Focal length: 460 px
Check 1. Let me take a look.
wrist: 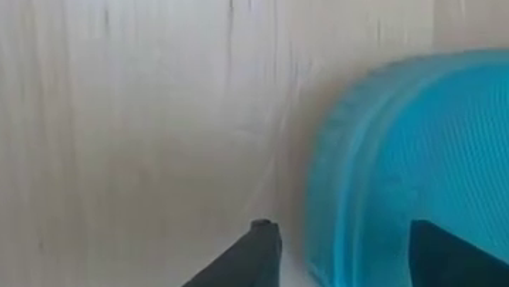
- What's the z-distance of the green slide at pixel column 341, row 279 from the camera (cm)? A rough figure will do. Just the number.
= 11
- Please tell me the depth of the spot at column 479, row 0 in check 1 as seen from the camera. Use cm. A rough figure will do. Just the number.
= 12
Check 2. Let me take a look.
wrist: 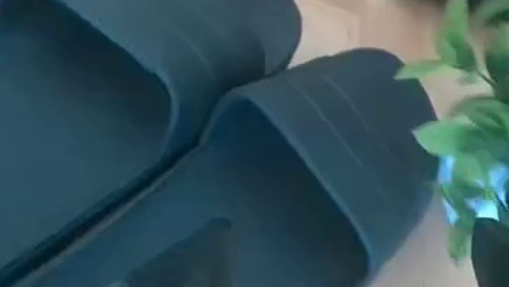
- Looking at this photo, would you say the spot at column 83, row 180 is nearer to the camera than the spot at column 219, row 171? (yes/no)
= yes
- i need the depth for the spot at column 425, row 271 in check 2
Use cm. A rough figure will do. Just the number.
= 21
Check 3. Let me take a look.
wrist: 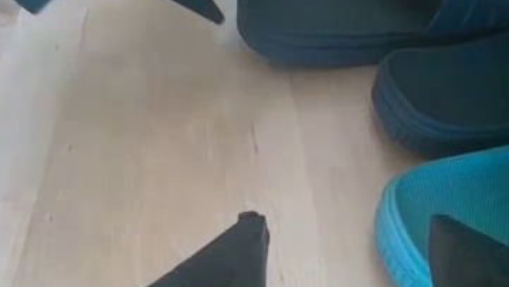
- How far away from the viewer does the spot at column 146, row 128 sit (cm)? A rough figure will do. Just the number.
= 27
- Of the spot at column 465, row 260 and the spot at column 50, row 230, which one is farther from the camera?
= spot at column 50, row 230
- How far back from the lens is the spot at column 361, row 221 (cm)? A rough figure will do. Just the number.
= 23
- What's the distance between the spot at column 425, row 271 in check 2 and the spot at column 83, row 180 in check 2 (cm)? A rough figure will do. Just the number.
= 16
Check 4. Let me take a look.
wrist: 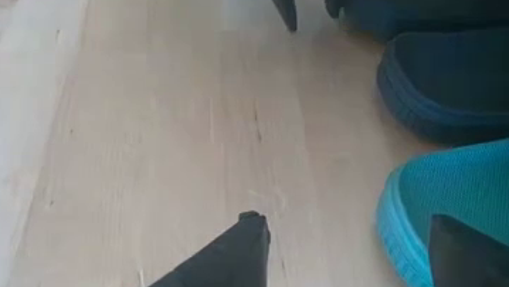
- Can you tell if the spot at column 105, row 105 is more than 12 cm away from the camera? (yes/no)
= yes
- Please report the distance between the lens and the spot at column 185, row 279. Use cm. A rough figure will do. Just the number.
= 7
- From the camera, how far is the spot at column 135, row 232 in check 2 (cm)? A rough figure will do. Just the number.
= 18
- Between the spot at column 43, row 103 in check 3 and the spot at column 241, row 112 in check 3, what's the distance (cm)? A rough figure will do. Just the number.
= 12
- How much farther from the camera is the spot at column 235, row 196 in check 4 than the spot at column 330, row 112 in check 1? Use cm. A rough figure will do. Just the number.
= 11
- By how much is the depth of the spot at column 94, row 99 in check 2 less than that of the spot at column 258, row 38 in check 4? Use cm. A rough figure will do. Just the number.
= 15
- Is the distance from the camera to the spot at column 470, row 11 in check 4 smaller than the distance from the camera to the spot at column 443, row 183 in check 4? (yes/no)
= no
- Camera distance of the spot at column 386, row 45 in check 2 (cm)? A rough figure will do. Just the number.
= 28
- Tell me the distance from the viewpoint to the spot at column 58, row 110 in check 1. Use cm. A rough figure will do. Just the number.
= 10
